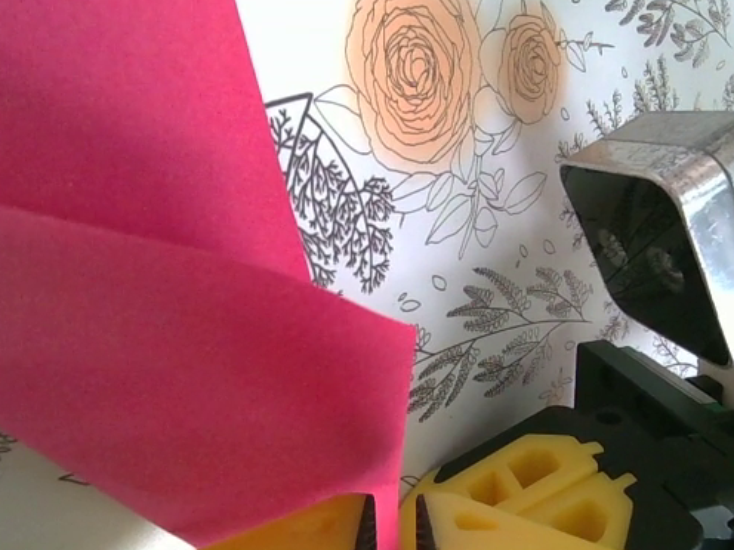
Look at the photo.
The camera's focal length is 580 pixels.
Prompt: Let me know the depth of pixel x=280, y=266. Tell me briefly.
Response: 0.101 m or so.

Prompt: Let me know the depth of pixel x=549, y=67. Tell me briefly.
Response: 0.152 m or so.

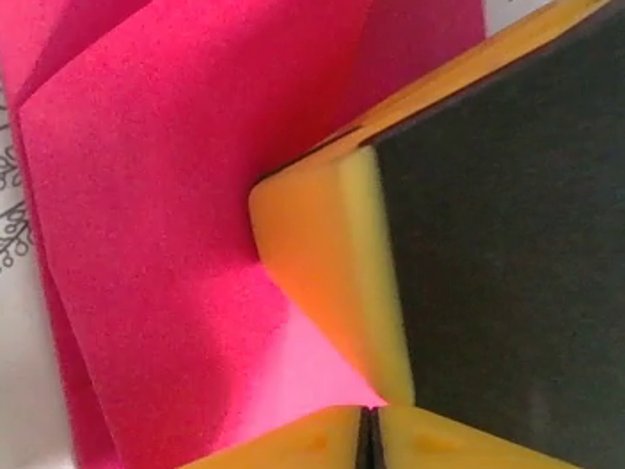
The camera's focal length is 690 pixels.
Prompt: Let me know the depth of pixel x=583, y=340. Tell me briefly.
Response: 0.077 m or so.

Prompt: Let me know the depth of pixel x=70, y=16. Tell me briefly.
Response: 0.095 m or so.

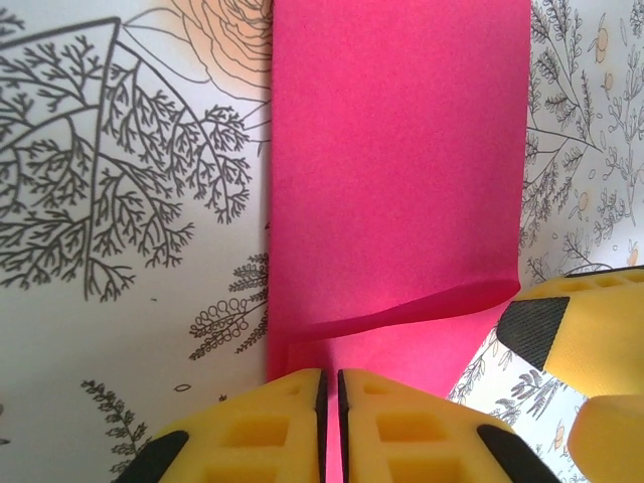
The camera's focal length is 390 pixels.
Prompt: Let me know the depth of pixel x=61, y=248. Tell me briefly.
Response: 0.066 m or so.

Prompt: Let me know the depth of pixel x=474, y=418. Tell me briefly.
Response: 0.065 m or so.

